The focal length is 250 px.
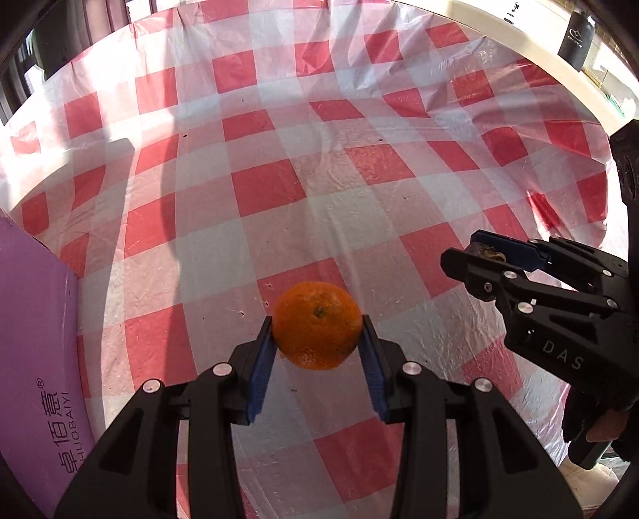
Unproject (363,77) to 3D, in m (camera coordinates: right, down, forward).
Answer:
(0.066, -0.275, 0.285)

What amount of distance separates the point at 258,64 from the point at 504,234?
36.4cm

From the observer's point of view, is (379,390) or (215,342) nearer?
(379,390)

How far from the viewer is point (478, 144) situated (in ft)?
0.886

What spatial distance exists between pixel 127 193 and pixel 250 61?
22.7 centimetres

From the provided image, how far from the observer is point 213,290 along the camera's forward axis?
0.526ft

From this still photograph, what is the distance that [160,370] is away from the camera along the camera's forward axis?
0.431 ft

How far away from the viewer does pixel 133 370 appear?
12.8 centimetres

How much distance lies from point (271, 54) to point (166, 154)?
0.190 metres

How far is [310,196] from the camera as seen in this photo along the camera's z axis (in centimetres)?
20.1

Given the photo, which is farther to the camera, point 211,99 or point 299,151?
point 211,99

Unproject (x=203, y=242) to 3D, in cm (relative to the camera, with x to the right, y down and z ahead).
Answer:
(-8.9, -1.6, 17.6)

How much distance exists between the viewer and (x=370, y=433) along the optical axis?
12.5 centimetres

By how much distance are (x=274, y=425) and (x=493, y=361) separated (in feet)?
0.552

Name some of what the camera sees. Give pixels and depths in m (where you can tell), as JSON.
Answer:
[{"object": "red-and-white checked tablecloth", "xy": [279, 191], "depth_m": 0.202}, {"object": "dark fruit", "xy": [485, 251]}, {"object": "purple box", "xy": [36, 359]}, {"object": "dark bottle", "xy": [575, 38]}]

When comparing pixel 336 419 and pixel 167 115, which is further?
pixel 167 115

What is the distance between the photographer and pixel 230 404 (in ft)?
0.215

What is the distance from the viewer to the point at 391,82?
28.3 centimetres
